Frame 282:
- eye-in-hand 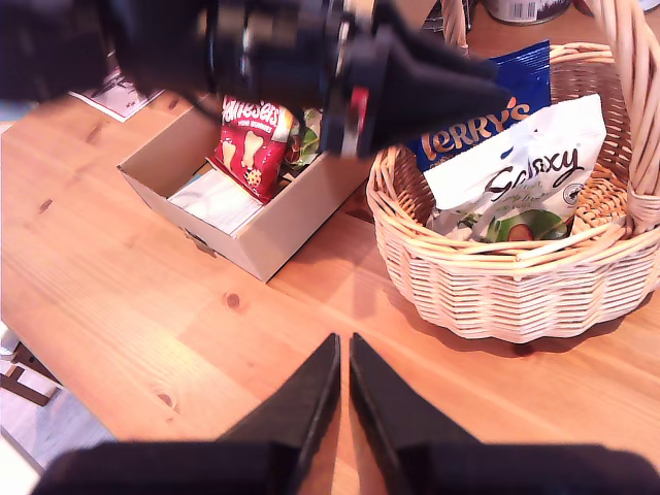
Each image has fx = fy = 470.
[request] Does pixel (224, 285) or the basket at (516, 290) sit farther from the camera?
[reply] pixel (224, 285)
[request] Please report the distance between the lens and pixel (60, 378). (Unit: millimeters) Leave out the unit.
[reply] 427
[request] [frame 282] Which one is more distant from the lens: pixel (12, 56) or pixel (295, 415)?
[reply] pixel (12, 56)
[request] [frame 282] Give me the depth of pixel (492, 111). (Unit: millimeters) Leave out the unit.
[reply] 252
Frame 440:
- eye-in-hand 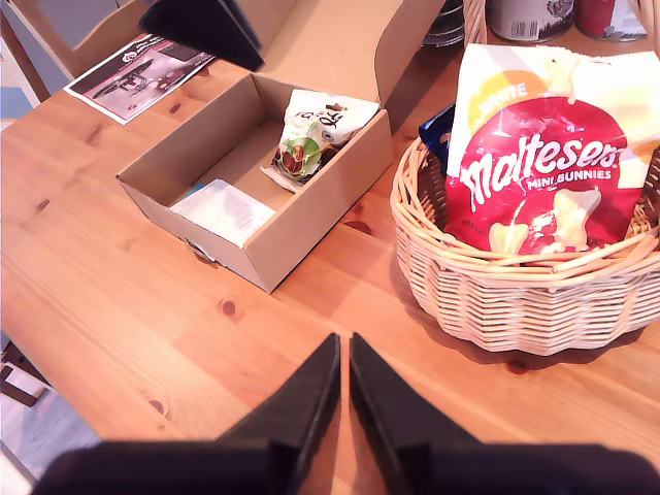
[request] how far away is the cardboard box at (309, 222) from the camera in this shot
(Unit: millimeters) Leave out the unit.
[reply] 428
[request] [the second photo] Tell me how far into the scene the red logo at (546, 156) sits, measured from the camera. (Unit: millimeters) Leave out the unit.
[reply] 262
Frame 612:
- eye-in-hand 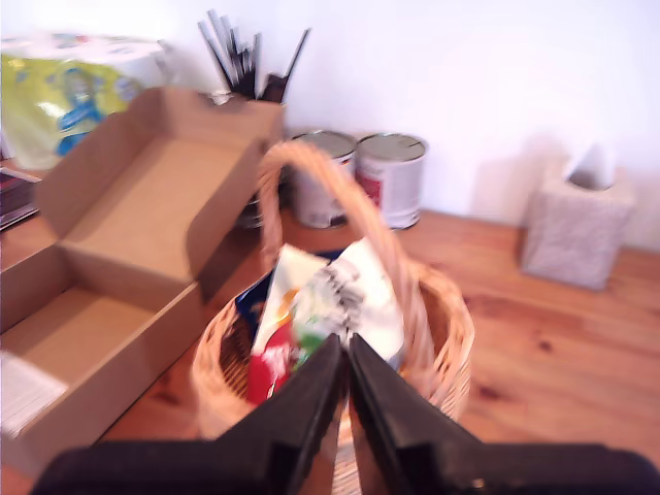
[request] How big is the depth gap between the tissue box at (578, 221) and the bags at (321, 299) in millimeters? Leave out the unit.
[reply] 229
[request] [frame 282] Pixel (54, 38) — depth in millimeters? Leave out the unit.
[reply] 212
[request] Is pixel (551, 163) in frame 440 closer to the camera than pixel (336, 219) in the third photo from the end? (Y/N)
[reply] Y.
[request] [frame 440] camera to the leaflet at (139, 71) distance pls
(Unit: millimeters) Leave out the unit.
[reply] 768
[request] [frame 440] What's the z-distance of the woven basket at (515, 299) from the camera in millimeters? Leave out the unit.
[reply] 267
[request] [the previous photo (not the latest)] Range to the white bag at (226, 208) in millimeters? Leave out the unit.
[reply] 507
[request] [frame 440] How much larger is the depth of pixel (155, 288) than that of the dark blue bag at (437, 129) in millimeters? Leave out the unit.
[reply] 140
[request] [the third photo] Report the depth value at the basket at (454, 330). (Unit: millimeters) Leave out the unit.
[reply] 344
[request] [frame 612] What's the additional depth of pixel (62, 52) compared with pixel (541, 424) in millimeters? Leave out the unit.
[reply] 292
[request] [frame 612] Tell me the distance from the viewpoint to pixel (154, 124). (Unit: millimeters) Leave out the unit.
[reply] 628
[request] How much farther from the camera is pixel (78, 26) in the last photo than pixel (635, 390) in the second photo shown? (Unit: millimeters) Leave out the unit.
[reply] 505
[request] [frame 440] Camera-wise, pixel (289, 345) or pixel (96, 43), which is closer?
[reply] pixel (289, 345)
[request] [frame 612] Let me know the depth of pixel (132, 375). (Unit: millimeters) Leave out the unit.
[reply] 422
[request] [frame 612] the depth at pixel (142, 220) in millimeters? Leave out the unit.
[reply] 543
